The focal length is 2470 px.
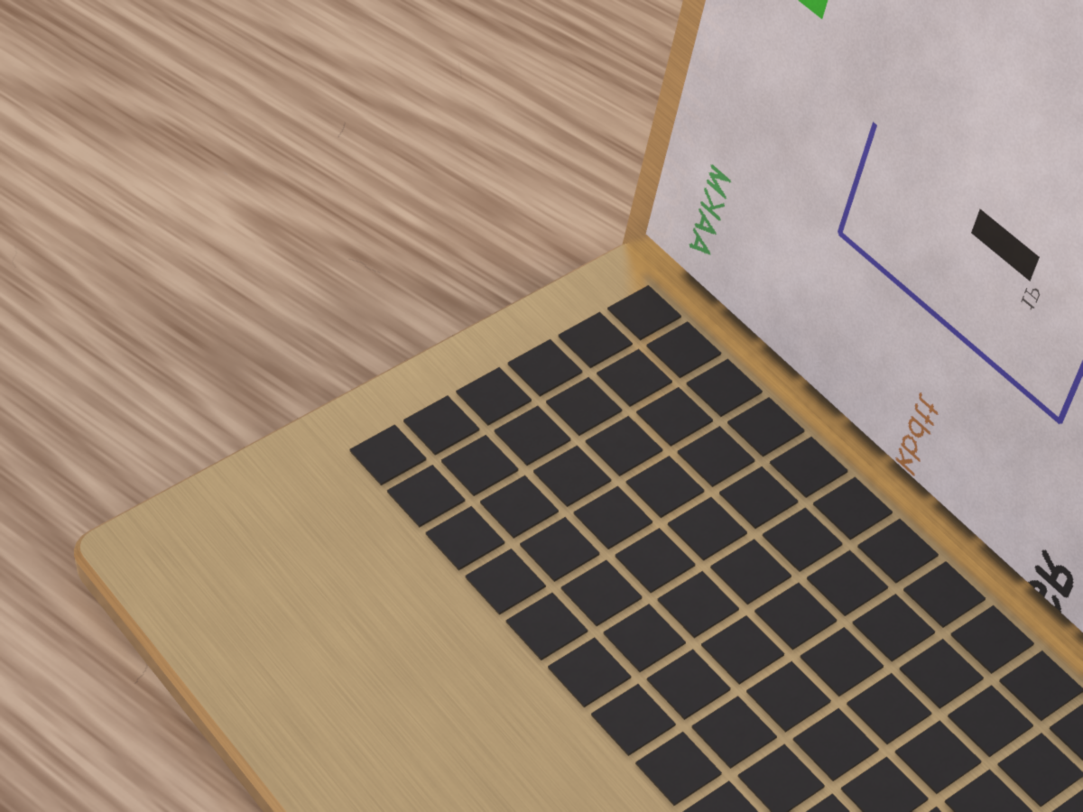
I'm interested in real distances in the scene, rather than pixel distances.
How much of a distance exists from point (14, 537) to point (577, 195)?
216mm

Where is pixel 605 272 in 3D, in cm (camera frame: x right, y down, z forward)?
(2.0, -4.1, 76.4)

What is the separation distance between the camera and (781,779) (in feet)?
2.110

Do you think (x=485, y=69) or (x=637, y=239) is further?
(x=485, y=69)

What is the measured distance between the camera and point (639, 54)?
850mm

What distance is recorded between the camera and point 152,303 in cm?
77.0

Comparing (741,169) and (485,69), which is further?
(485,69)

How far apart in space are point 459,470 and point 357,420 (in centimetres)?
3.6

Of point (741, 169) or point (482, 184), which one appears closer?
point (741, 169)

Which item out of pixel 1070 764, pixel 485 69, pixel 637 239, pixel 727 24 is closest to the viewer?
pixel 1070 764

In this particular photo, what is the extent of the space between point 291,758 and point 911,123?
0.235 m

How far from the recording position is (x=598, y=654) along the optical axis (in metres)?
0.669

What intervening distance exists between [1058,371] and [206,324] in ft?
0.879

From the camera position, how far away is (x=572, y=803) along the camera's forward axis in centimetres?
63.9

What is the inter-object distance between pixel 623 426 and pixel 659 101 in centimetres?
9.9

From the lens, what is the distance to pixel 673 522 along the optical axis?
699 mm

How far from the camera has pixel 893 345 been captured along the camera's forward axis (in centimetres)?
69.0

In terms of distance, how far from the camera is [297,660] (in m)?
0.667

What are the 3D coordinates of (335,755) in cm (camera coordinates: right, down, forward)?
(-5.4, 9.2, 64.7)

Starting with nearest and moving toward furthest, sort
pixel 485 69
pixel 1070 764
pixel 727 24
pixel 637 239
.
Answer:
pixel 1070 764 < pixel 727 24 < pixel 637 239 < pixel 485 69

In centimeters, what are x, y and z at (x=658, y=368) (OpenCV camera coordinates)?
(3.5, -1.1, 73.7)

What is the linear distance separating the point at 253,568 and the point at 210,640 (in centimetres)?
2.6

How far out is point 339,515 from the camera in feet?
2.297
